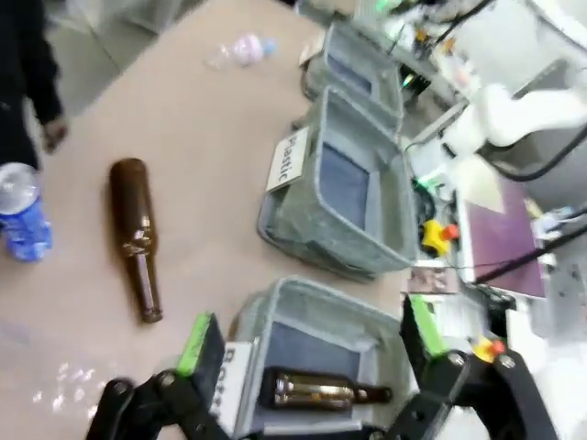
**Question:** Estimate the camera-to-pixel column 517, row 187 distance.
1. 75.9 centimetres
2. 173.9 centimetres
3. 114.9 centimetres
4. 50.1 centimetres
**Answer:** 3

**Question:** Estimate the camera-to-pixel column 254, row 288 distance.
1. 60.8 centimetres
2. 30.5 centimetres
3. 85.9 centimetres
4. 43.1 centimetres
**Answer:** 4

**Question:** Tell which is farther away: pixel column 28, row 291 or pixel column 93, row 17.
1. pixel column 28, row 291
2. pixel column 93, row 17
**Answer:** 2

